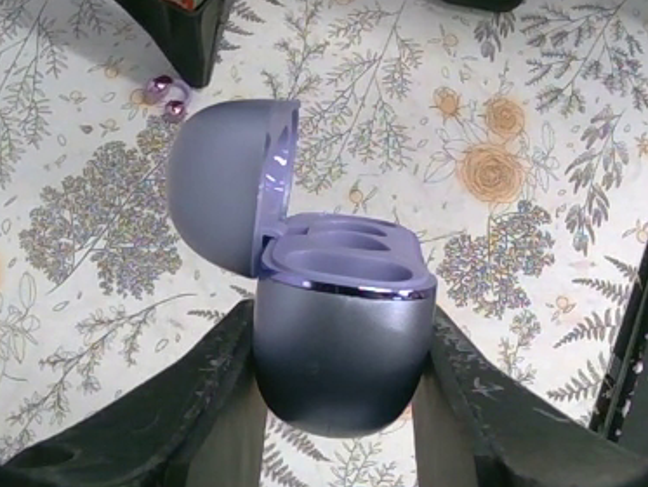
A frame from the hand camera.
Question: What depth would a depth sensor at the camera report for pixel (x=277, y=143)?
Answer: Around 11.4 centimetres

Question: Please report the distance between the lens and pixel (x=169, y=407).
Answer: Around 9.0 centimetres

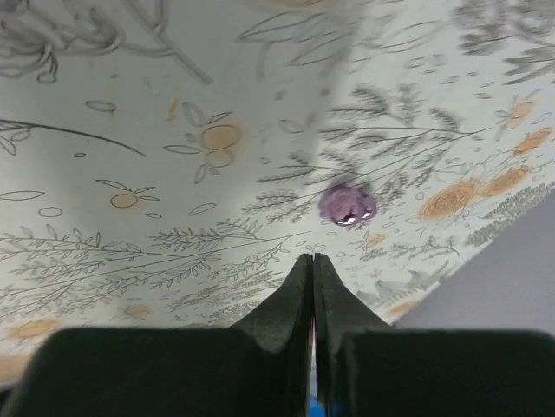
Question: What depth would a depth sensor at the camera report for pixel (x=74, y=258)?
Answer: Around 15.7 centimetres

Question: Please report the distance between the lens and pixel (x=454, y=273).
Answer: Around 39.3 centimetres

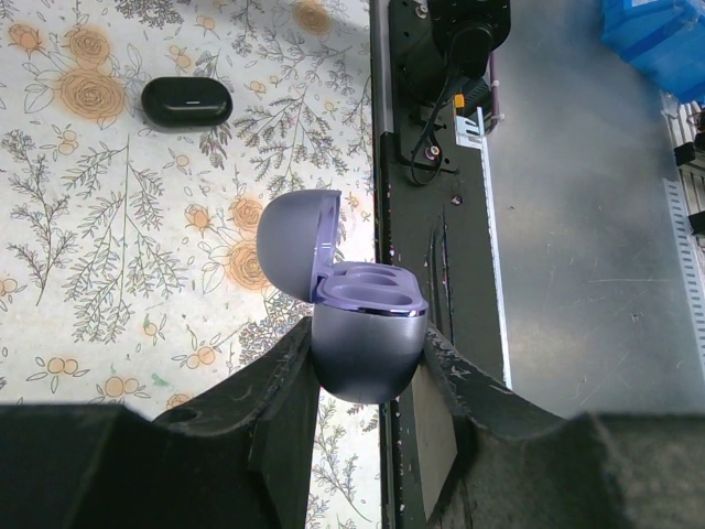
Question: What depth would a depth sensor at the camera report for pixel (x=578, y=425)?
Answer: Around 4.0 centimetres

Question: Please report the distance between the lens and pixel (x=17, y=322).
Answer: Around 30.2 centimetres

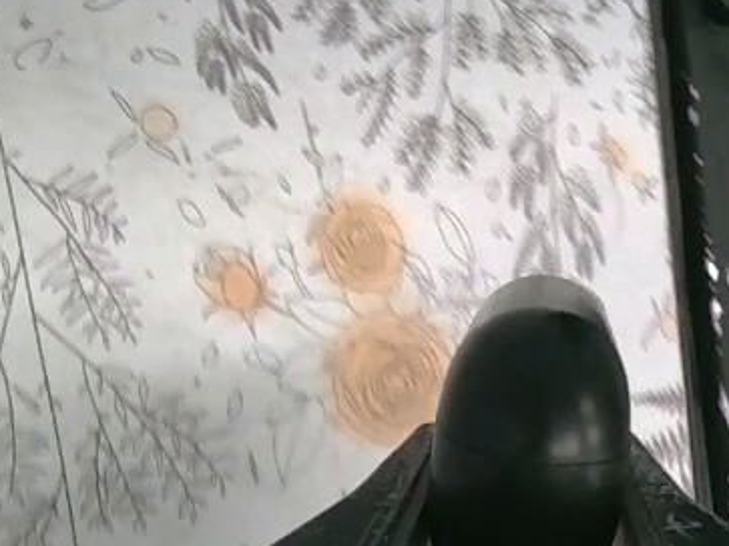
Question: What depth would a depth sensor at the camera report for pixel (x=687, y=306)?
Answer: Around 29.9 centimetres

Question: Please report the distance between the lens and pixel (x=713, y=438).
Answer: Around 29.6 centimetres

